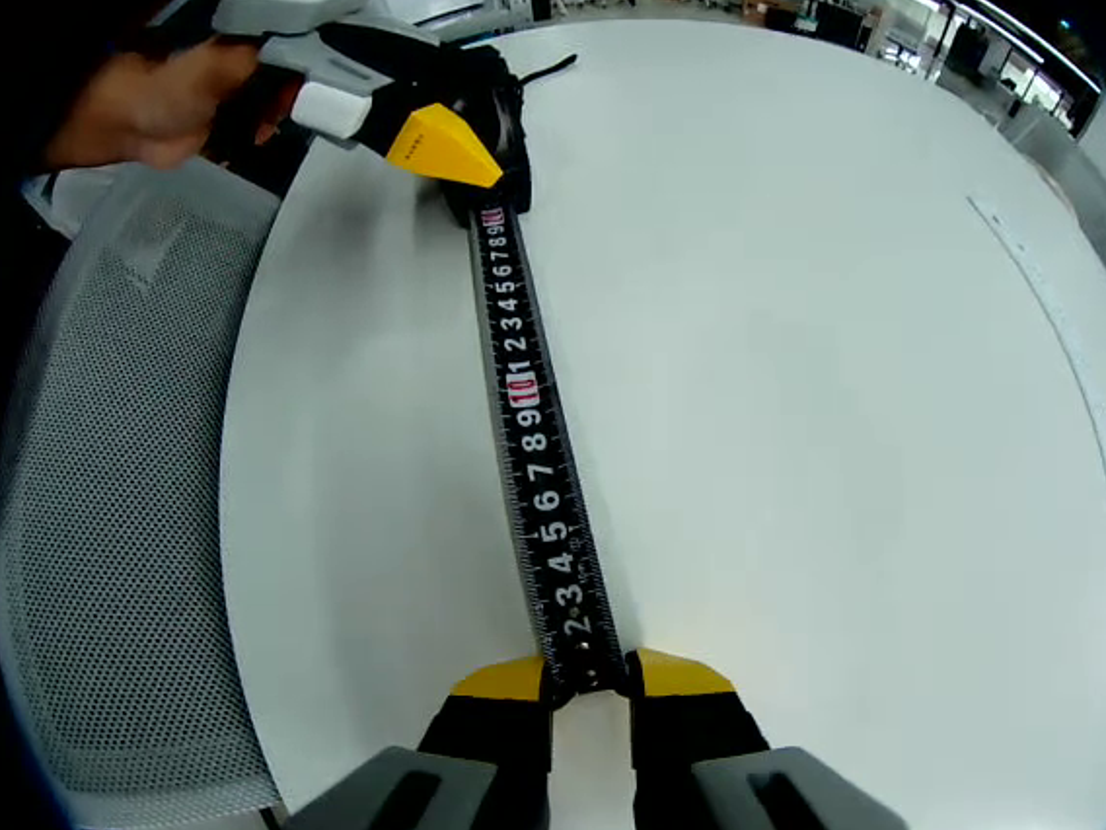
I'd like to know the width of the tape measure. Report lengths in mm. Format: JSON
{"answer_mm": 23}
